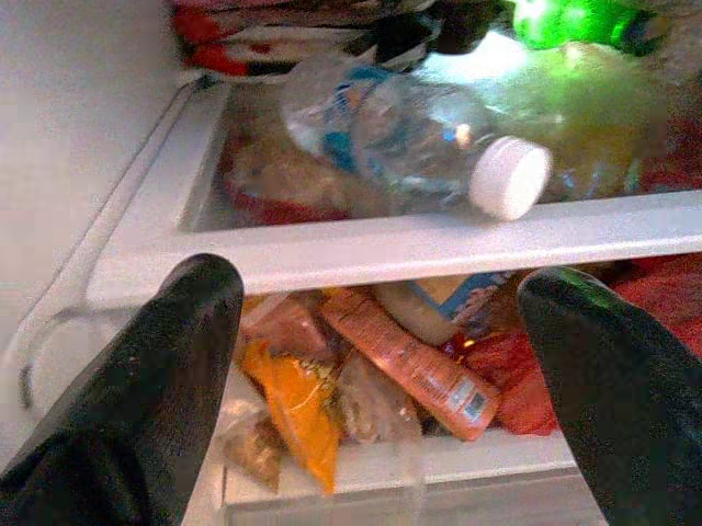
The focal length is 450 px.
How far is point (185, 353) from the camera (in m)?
0.069
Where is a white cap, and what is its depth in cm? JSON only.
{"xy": [512, 170], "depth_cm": 16.4}
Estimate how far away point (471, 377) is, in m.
0.320
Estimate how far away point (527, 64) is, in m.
0.381
